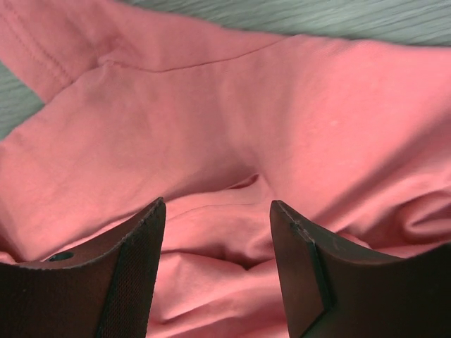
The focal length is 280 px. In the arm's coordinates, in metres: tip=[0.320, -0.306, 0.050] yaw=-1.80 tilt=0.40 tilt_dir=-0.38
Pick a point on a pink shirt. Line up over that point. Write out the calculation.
Pink shirt: pixel (216, 120)
Going straight down, the gripper lands at: (217, 173)
Error right in the image ≈ 0.000 m
Error up in the image ≈ 0.037 m
Image right, in the arm's axes = (cos(yaw), sin(yaw)) = (cos(-1.80), sin(-1.80)) = (-0.227, -0.974)
Image up, in the arm's axes = (-sin(yaw), cos(yaw)) = (0.974, -0.227)
Move = error right × image right + error up × image up = 0.000 × (-0.227, -0.974) + 0.037 × (0.974, -0.227) = (0.036, -0.008) m
New position = tip + move = (0.320, -0.306) + (0.036, -0.008) = (0.356, -0.314) m
Length of the move = √(0.036² + (-0.008)²) = 0.037 m
Already lined up (within 0.02 m)? 0.037 ≥ 0.02, so no
